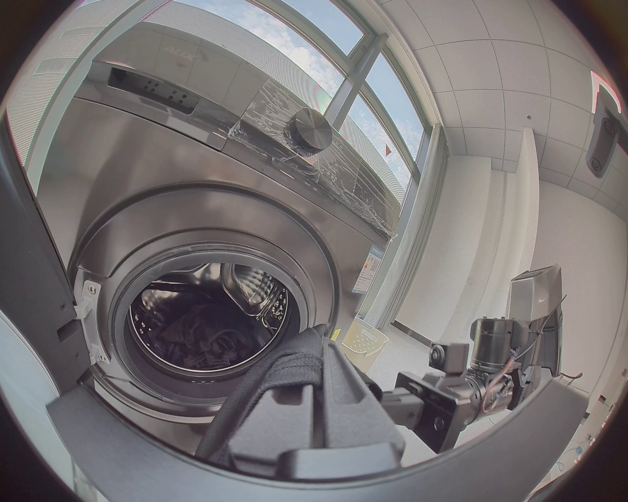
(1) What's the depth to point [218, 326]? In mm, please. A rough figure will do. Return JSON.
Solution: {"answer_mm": 330}
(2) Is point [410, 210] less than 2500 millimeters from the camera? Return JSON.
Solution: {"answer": true}
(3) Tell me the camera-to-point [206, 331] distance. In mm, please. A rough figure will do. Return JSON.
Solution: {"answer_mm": 314}
